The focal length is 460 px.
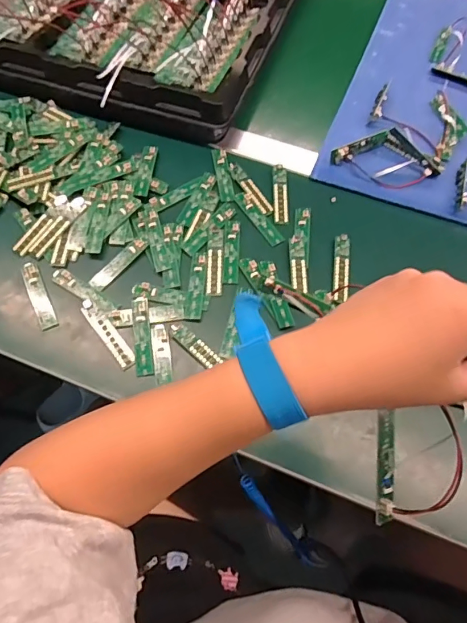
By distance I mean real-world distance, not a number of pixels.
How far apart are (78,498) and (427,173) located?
52.7 centimetres

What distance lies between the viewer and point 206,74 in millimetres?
582

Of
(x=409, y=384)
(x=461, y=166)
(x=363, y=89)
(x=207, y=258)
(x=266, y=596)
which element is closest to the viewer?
(x=409, y=384)

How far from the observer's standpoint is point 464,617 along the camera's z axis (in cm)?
48.1

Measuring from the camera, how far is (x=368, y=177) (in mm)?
563

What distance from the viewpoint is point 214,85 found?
584mm

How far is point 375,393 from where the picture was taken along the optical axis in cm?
22.2

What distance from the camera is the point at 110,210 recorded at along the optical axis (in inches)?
20.90

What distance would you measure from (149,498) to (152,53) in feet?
1.86

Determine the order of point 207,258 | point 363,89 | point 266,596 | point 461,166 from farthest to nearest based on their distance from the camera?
1. point 363,89
2. point 461,166
3. point 207,258
4. point 266,596

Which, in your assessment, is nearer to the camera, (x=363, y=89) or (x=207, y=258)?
(x=207, y=258)

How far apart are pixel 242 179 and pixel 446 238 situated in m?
0.26

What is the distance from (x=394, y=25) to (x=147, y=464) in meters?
0.77

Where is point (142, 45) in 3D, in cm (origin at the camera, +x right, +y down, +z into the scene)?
(-12.1, -35.4, 60.4)

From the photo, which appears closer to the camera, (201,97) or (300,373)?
(300,373)

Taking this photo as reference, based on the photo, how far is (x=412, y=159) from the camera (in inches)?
22.26

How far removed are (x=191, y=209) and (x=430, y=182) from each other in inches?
11.81

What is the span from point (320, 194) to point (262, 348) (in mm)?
365

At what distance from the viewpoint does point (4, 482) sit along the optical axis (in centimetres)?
24.5

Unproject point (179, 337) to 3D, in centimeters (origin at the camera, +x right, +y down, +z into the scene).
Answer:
(-5.6, 2.7, 46.9)

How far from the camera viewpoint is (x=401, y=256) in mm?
580

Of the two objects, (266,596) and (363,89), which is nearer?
(266,596)

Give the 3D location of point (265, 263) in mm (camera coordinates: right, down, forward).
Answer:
(36, -54, 511)
